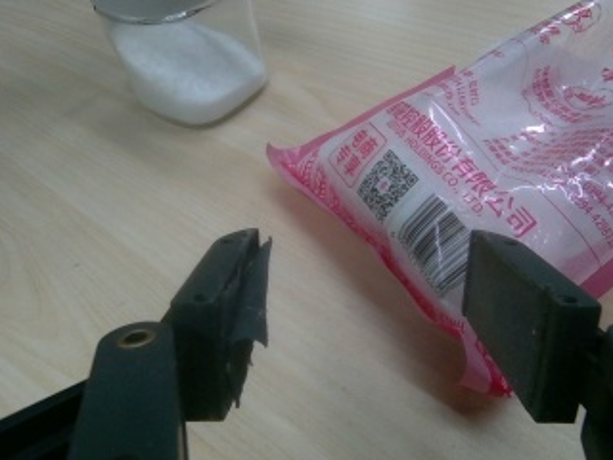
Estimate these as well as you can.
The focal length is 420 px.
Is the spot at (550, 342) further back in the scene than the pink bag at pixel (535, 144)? No
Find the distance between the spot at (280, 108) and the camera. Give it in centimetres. 26.6 cm
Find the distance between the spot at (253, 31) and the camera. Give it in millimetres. 256 mm
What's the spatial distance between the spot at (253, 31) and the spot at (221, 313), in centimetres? 23.0 cm
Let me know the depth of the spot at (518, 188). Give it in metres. 0.127 m
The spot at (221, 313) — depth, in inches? 2.8 in
